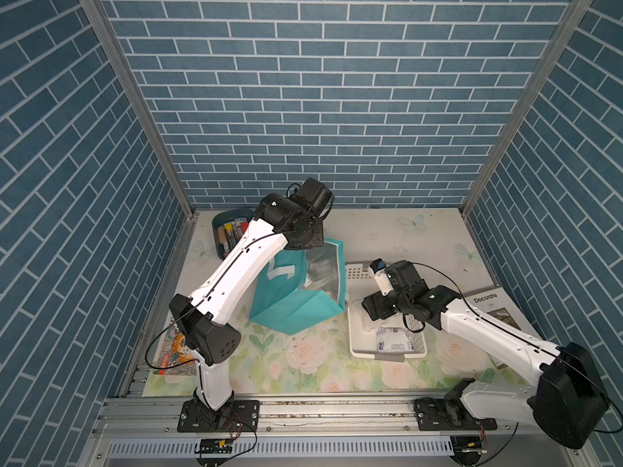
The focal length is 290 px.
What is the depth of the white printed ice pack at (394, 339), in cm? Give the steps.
Real span ~ 10.5 cm
Endpoints: (375, 339), (412, 339)
Span in the image = 412 - 375 = 37 px
Distance = focal length * real span / span in the image = 290 * 10.5 / 37 = 82.3 cm
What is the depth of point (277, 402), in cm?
78.4
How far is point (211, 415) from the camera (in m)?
0.623
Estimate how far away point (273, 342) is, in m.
0.878
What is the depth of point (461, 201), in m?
1.252
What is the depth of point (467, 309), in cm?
55.3
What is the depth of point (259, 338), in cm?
88.6
